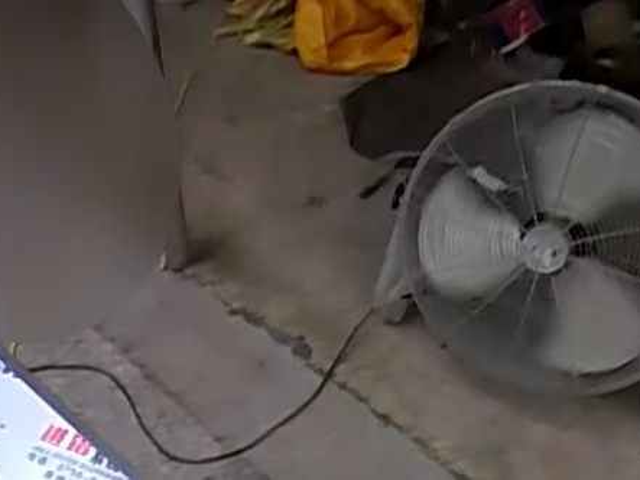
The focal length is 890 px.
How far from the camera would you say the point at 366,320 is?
1.698 meters

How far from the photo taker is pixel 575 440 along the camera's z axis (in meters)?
1.506

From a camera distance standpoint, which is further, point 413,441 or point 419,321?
point 419,321

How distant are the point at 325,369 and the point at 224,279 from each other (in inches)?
10.42

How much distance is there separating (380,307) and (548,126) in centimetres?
45.7

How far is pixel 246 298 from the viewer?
173.7 cm

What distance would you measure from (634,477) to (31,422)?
1.346 meters

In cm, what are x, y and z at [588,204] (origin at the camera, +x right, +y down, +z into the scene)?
(44.5, -5.9, 147.4)

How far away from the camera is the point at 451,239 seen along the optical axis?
1.599 metres

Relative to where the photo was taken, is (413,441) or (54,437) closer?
(54,437)

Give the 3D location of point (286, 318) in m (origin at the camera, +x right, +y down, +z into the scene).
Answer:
(-0.067, 0.158, 1.792)

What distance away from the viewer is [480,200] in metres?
1.556

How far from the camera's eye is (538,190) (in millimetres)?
1590

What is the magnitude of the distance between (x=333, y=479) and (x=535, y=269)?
1.624 feet

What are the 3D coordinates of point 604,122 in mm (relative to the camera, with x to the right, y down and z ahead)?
(455, -188, 1423)

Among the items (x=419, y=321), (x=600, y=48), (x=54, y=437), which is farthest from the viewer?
(x=600, y=48)

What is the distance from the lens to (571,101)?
1.544 metres

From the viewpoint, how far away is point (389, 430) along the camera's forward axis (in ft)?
5.079

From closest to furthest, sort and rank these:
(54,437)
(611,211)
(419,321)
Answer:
(54,437) < (611,211) < (419,321)

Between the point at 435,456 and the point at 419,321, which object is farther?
the point at 419,321

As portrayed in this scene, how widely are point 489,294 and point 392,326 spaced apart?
0.248 metres

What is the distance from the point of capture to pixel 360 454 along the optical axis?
1.546 meters

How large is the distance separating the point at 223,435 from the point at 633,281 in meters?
0.772
